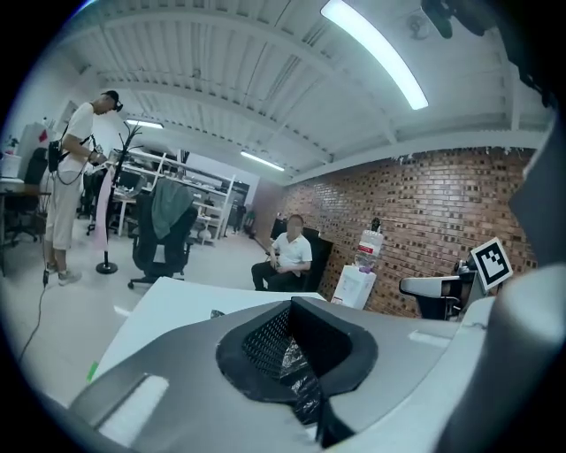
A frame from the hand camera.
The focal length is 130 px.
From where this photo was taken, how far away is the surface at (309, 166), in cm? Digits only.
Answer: 345.9
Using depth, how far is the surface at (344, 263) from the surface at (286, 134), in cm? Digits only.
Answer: 245.0
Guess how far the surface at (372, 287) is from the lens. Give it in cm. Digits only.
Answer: 134.9
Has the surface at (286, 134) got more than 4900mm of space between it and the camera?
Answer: No
